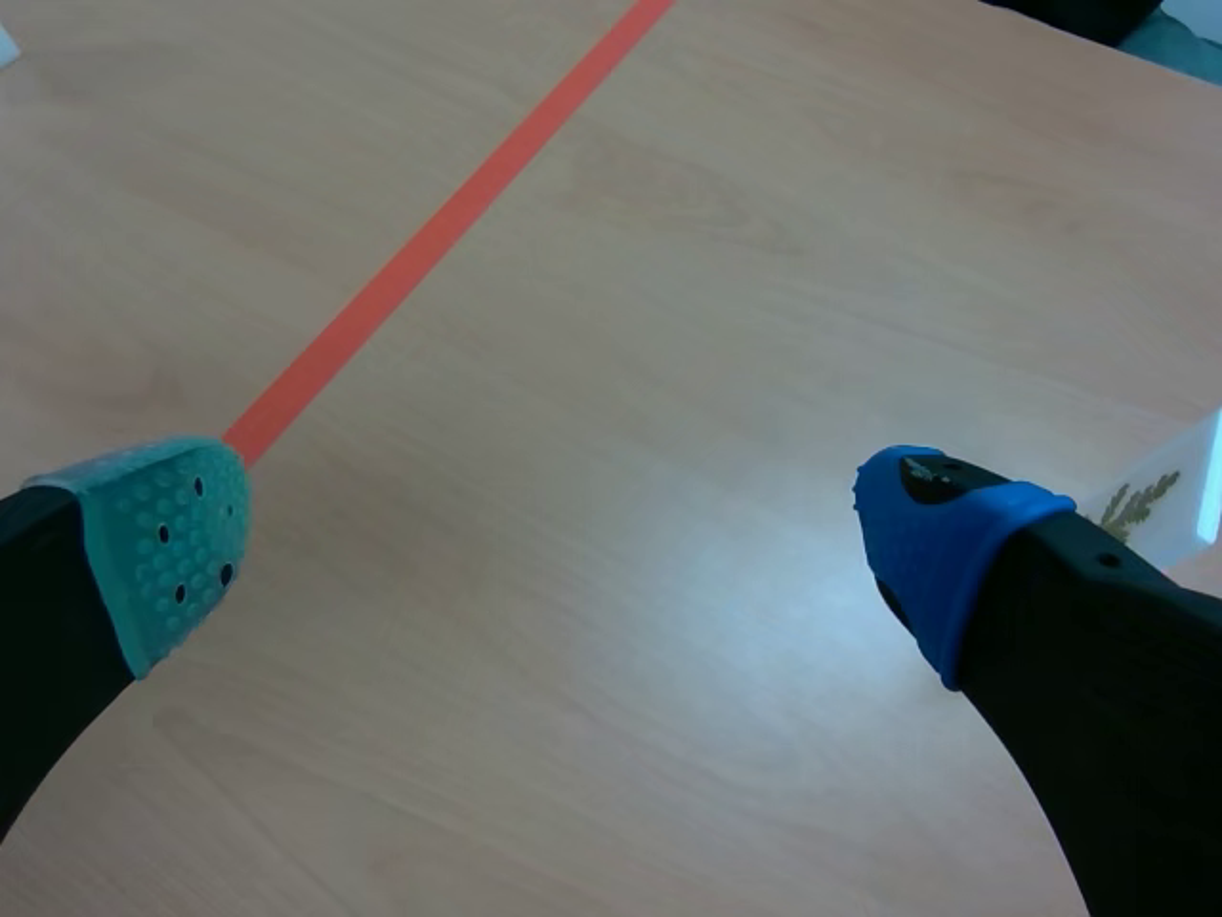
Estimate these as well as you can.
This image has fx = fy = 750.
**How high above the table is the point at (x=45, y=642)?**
Roughly 20.2 cm.

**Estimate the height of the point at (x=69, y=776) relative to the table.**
Roughly 0.0 cm.

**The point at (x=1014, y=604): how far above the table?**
Roughly 20.8 cm.

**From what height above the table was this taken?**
Roughly 28.5 cm.

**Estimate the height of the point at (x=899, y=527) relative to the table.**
Roughly 19.6 cm.

